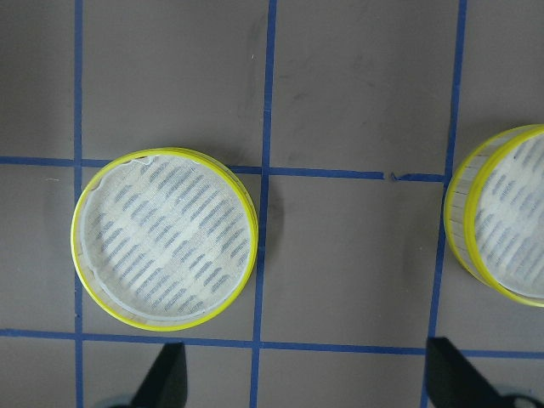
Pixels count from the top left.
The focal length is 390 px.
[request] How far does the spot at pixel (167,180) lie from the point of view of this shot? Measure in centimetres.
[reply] 47.9 centimetres
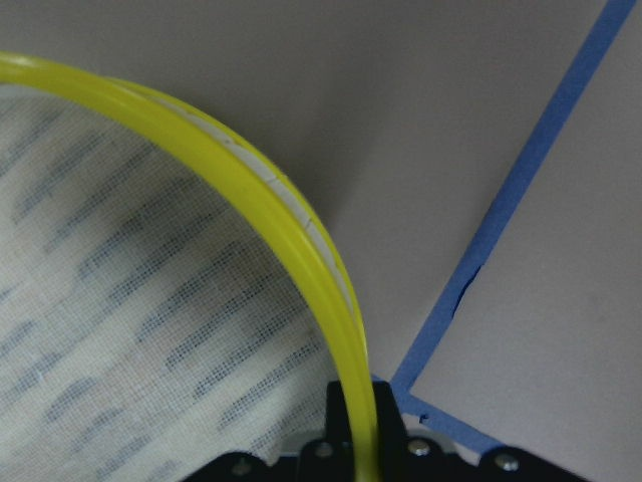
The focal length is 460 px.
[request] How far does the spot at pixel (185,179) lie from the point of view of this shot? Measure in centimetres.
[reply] 16.2 centimetres
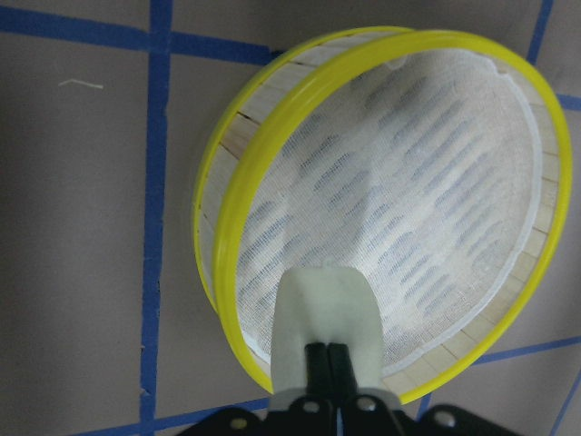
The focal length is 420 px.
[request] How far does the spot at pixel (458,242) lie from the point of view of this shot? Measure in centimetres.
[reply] 27.9 centimetres
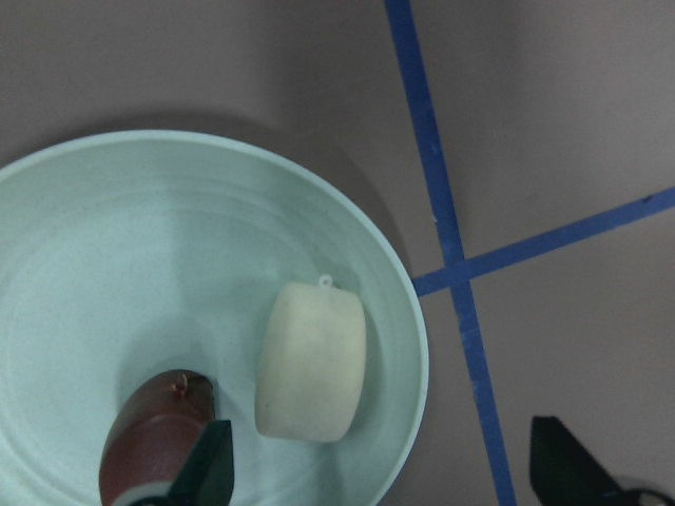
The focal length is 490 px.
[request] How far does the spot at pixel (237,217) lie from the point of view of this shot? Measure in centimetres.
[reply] 19.2 centimetres
